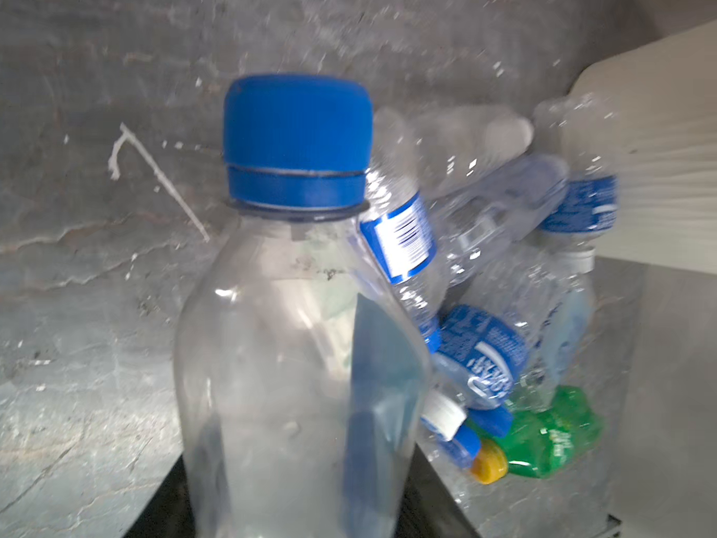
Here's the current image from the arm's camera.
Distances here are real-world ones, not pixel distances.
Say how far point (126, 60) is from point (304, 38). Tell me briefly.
Close to 11 centimetres.
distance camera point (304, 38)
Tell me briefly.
Roughly 21 centimetres.
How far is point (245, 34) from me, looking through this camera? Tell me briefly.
19 centimetres or so.
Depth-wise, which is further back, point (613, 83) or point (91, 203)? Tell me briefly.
Point (613, 83) lies farther out.
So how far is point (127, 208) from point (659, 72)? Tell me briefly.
Estimated: 46 centimetres.
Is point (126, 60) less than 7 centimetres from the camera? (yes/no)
No
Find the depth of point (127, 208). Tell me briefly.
That's 16 centimetres.
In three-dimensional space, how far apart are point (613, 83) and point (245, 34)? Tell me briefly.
About 38 centimetres.
